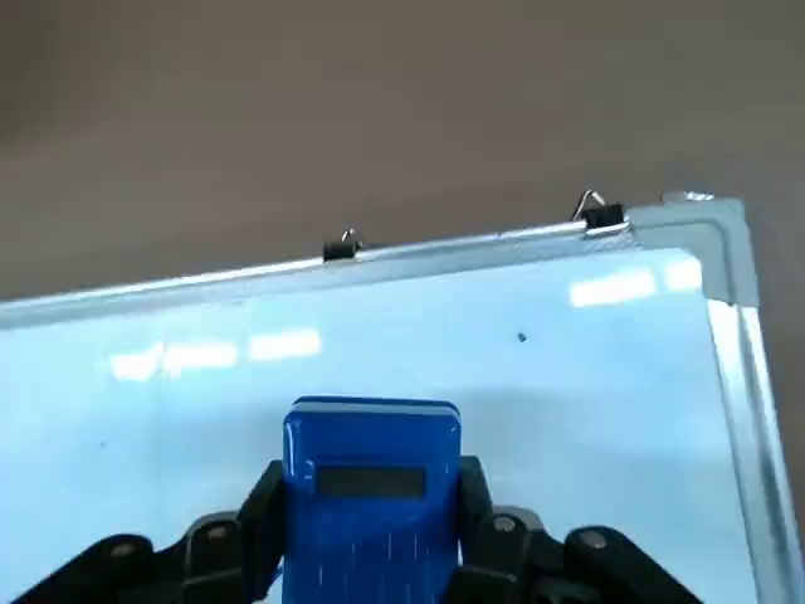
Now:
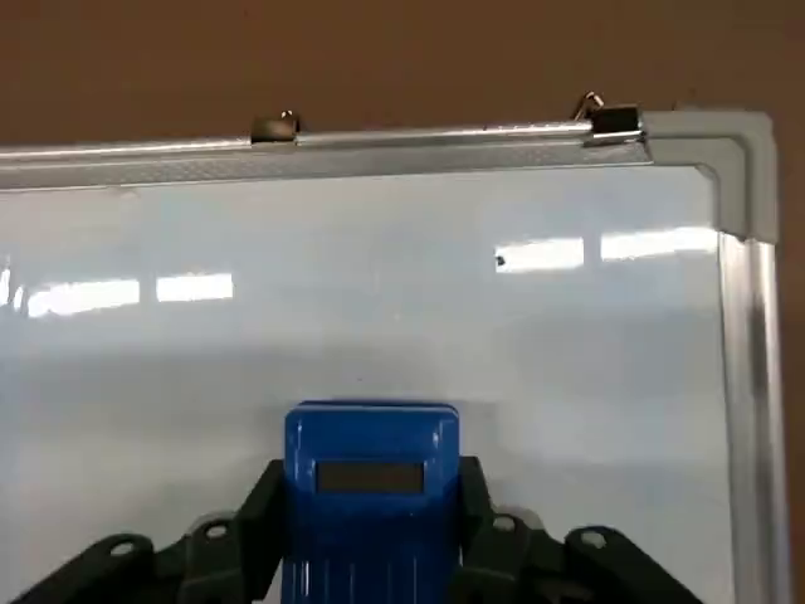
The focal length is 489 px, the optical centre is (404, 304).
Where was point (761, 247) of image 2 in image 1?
[746, 310]
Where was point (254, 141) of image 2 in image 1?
[325, 260]
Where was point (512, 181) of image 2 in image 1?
[526, 272]
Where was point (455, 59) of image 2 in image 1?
[475, 176]
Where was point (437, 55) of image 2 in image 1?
[460, 175]
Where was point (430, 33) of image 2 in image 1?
[454, 158]
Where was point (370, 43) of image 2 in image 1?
[408, 171]
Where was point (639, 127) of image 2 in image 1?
[626, 221]
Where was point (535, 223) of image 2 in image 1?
[547, 304]
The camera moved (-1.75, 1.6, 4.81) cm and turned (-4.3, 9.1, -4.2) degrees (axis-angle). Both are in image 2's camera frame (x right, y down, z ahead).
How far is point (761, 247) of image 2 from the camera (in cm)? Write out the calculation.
In image 1: (746, 310)
Lens distortion: small
With the camera's turn undone = (746, 310) rotated by (4.3, -9.1, 4.2) degrees = (641, 294)
Disparity in x = 641 - 761 = -120 px
Pixels from centre = 641 - 404 = 237 px
Depth = (focal length · move right - pixels from centre · move ahead) / disparity = (489 · (-1.75) - 237 · 4.81) / (-120) = (-855.75 - 1139.97) / (-120) = -1995.72 / (-120) = 16.6 cm
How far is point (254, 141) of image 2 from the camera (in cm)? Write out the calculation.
In image 1: (325, 260)
Lens distortion: small
With the camera's turn undone = (325, 260) rotated by (4.3, -9.1, 4.2) degrees = (246, 211)
Disparity in y = 211 - 141 = 70 px
Pixels from centre = 211 - 304 = -93 px
Depth = (focal length · move down - pixels from centre · move ahead) / disparity = (489 · 1.6 - (-93) · 4.81) / 70 = (782.4 - (-447.33)) / 70 = 1229.73 / 70 = 17.6 cm
